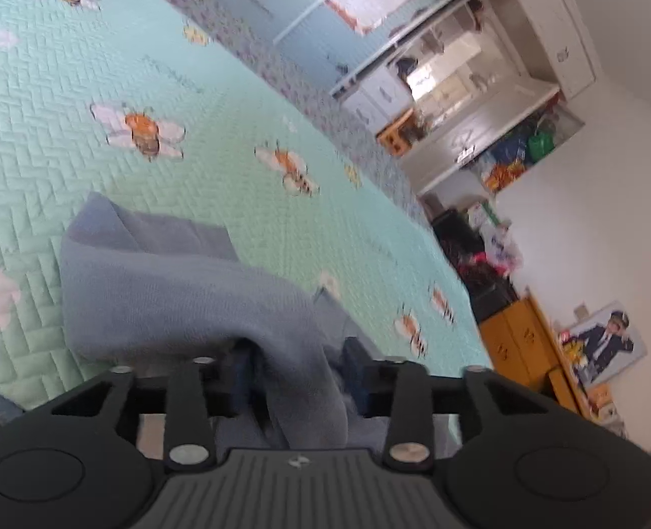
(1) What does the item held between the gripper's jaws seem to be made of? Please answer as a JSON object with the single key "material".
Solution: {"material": "fabric"}
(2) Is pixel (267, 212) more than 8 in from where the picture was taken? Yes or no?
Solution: Yes.
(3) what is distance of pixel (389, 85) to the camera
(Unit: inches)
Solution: 94 in.
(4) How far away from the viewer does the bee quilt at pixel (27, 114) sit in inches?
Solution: 10 in.
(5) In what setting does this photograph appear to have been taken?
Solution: A bedroom, over a bed
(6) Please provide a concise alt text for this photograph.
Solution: A black gripper holds a piece of grey-blue fabric above a bed in a cluttered room.
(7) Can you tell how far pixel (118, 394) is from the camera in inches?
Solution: 3 in.
